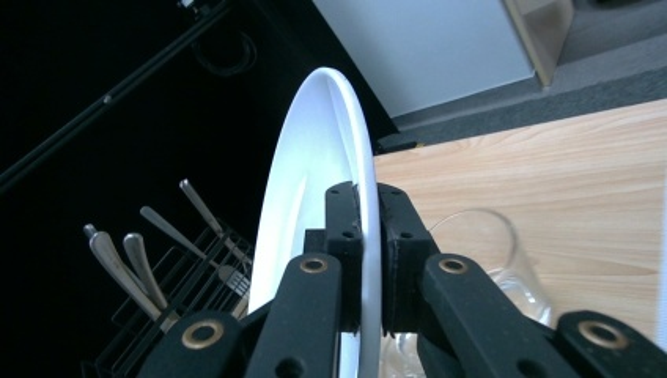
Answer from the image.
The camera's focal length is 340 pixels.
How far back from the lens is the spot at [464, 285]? 2.5 inches
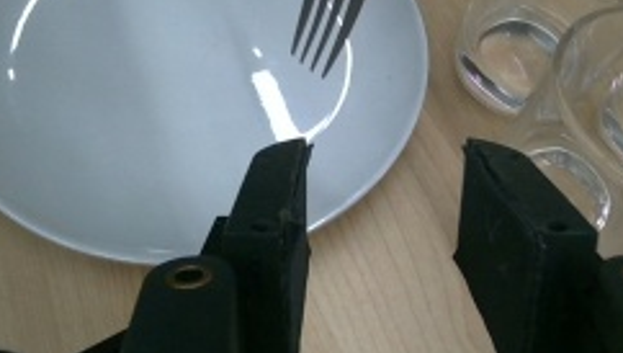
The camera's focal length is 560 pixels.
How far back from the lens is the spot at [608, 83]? 9.6 inches
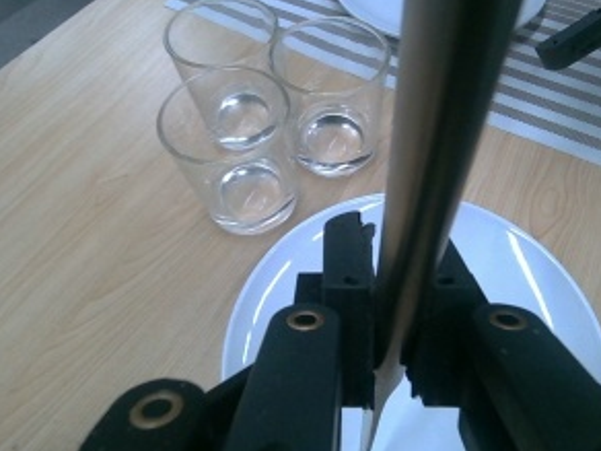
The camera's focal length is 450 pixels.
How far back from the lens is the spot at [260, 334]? 9.9 inches
